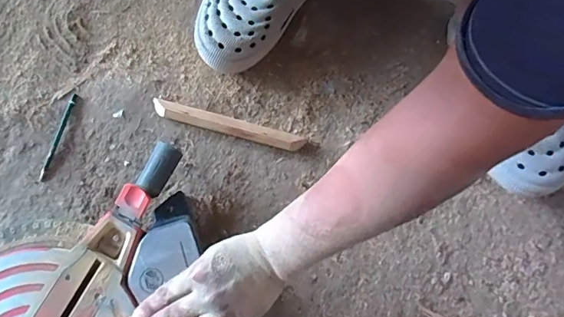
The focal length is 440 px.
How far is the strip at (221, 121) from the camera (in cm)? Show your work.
Opposite edges: (153, 105), (303, 146)
Physical size across the line of sight ≈ 22.0 cm
Apparent size = √((303 - 153)² + (146 - 105)²) = 156 px
Distance from the camera = focal length × physical size / apparent size = 440 × 22.0 / 156 = 62.1 cm
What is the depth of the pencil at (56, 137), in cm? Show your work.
Opposite edges: (75, 93), (40, 182)
Physical size across the line of sight ≈ 13.6 cm
Apparent size = √((75 - 40)² + (182 - 93)²) = 96 px
Distance from the camera = focal length × physical size / apparent size = 440 × 13.6 / 96 = 62.3 cm
